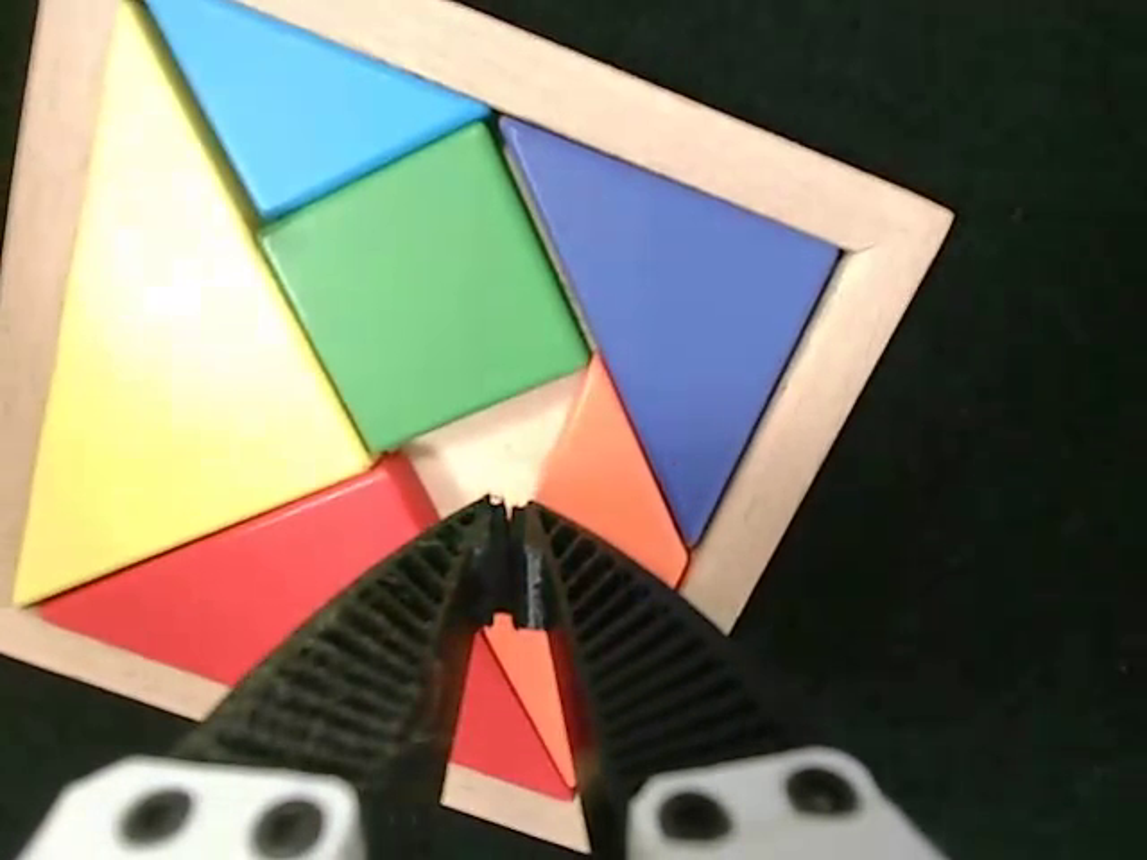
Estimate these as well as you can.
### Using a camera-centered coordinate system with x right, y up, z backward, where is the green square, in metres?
(-0.021, 0.020, -0.118)

